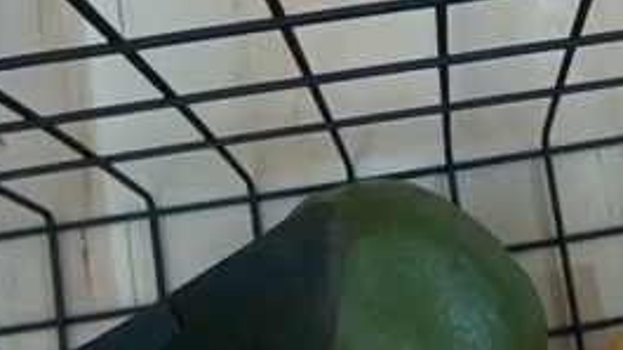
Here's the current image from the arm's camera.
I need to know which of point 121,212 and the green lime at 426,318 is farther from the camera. point 121,212
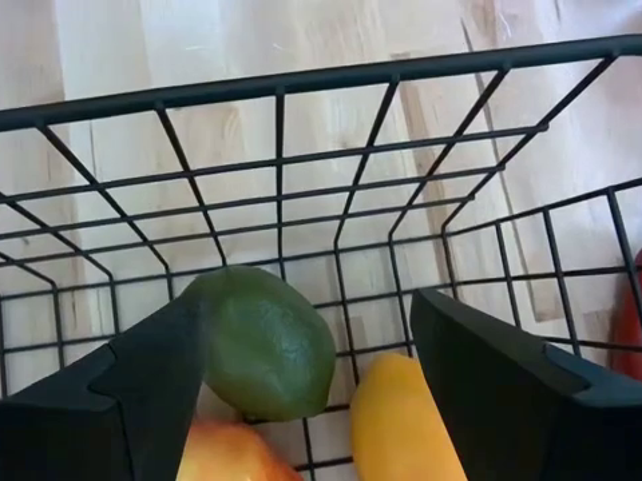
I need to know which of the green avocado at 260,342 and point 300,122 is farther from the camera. point 300,122
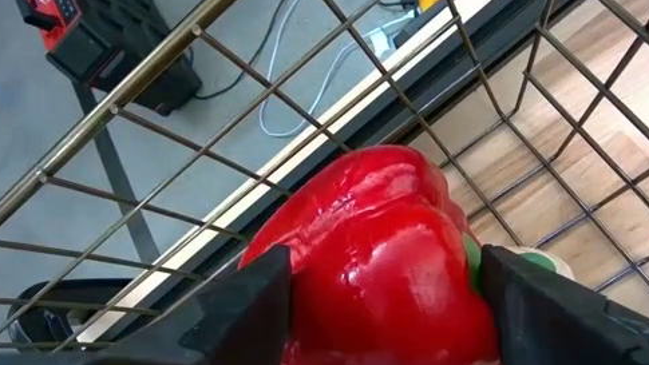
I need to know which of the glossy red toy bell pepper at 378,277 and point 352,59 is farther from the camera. point 352,59
